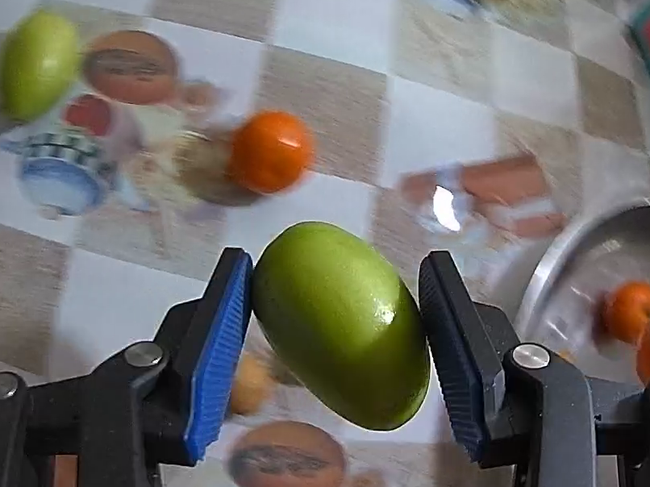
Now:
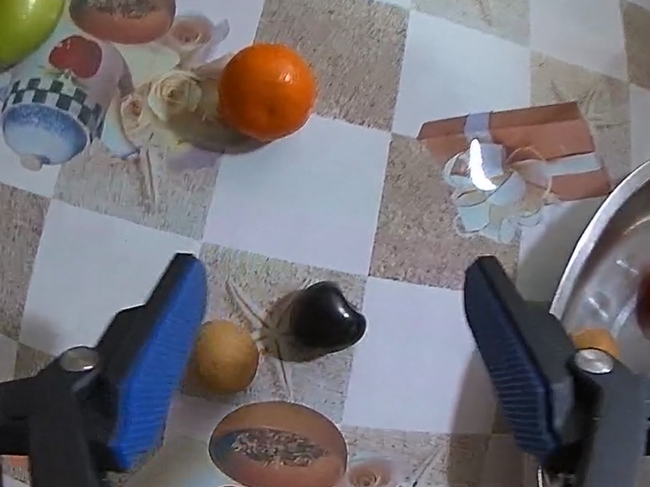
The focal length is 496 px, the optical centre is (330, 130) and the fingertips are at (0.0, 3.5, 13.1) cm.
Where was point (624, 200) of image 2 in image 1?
[577, 237]
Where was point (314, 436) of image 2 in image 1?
[317, 450]
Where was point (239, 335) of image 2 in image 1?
[252, 363]
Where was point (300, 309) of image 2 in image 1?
[303, 339]
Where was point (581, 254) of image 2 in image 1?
[538, 283]
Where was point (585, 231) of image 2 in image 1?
[540, 262]
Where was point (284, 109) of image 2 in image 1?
[285, 167]
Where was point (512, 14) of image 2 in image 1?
[478, 74]
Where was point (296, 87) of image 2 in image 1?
[296, 148]
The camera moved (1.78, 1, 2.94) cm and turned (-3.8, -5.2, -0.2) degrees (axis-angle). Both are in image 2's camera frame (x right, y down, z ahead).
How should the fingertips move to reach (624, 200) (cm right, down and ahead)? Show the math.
Match in image 1: (577, 237)
Lens distortion: too large to triangulate
Estimated depth ≈ 18.4 cm
Right of the camera ≈ 12.6 cm
Down from the camera ≈ 3.0 cm
From the fingertips = (right, down, depth) - fingertips = (12.6, 3.0, 18.4) - (0.0, 3.5, 13.1) = (12.6, -0.5, 5.3) cm
Between the fingers? no
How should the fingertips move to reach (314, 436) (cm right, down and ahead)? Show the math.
Match in image 1: (317, 450)
Lens distortion: significant, but it mostly cancels in the depth
Without the rotation = (317, 450) rotated by (3.8, 5.2, 0.2) degrees = (361, 406)
Disparity in x = 361 - 314 = 47 px
Pixels from centre = 361 - 330 = 31 px
Depth = (focal length * move right - pixels from centre * move ahead) / disparity = (496 * 1.78 - 31 * 2.94) / 47 = (882.88 - 91.14) / 47 = 791.74 / 47 = 16.8 cm
Right of the camera ≈ -0.6 cm
Down from the camera ≈ 12.0 cm
From the fingertips = (right, down, depth) - fingertips = (-0.6, 12.0, 16.8) - (0.0, 3.5, 13.1) = (-0.6, 8.5, 3.7) cm
Between the fingers? no
